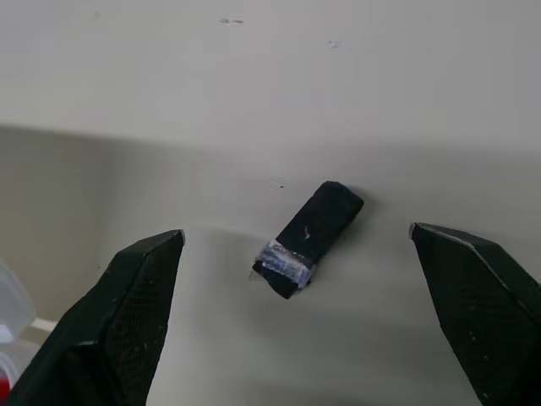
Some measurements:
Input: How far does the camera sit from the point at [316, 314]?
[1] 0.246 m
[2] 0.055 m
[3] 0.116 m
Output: [3]
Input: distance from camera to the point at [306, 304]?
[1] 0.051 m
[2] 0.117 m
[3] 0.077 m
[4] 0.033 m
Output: [2]
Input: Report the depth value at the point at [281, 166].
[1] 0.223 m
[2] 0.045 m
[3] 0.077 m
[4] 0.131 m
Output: [4]
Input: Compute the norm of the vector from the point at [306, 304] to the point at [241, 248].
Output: 0.031 m
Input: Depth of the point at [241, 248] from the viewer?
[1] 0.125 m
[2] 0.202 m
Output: [1]
